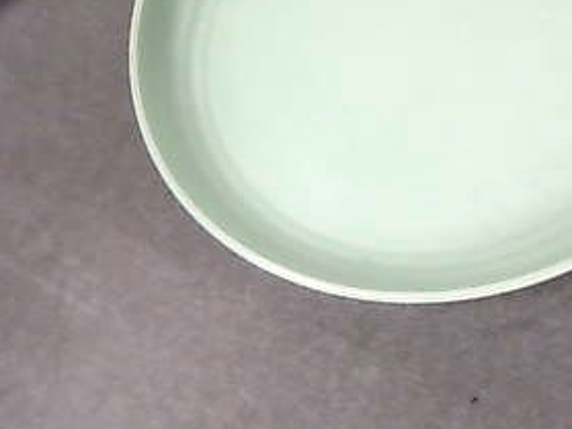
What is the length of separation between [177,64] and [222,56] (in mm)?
17

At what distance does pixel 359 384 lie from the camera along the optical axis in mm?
301

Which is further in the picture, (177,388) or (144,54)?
(144,54)

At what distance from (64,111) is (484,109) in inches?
6.18

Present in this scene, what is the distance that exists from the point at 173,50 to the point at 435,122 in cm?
9.9

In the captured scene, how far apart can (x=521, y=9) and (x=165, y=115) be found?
0.413 feet

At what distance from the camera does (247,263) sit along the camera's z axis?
0.323 m

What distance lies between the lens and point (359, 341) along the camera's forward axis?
0.306m

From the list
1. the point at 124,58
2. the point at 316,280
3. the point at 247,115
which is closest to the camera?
the point at 316,280

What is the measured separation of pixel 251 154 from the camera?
33.3cm

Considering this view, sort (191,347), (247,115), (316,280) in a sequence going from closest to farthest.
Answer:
(316,280)
(191,347)
(247,115)

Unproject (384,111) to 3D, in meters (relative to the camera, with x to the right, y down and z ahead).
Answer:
(0.033, -0.035, 0.329)

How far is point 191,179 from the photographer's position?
315mm

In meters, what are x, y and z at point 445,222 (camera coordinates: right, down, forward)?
(0.052, 0.003, 0.312)

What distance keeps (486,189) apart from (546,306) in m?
0.042

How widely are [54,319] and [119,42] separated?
0.371 feet

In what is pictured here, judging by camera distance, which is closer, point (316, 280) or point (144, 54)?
point (316, 280)

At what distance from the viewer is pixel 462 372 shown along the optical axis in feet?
0.970

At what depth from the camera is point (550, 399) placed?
0.945 feet

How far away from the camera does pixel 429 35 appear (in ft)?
1.096

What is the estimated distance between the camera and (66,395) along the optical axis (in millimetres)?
321

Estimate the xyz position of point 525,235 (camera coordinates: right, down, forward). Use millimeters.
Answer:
(74, 7, 303)

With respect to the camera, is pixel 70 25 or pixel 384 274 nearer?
pixel 384 274
